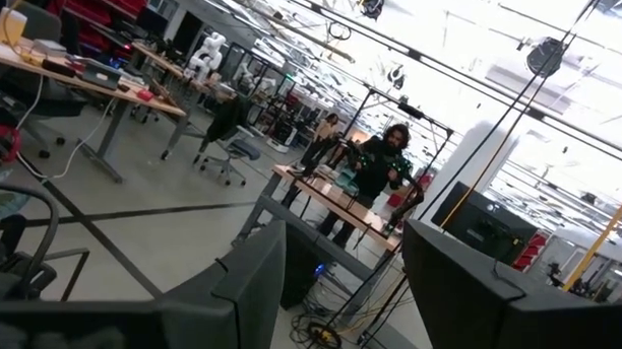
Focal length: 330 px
Prompt: What distance separates the spot at pixel (351,338) from the spot at pixel (136,217), in metres?
Response: 1.93 m.

Prompt: Looking at this photo, what's the depth of the spot at pixel (66,106), in metres?
Response: 2.61 m.

Prompt: Let me check the distance from the spot at pixel (462,9) to the spot at pixel (288,10). Measure in metres.
Response: 2.51 m.

Prompt: Is the spot at pixel (136,217) or the spot at pixel (581,62) the nearer one?
Response: The spot at pixel (136,217).

Prompt: Estimate how far from the lens the spot at pixel (288,10) is. Measure in metres.
Response: 4.93 m.

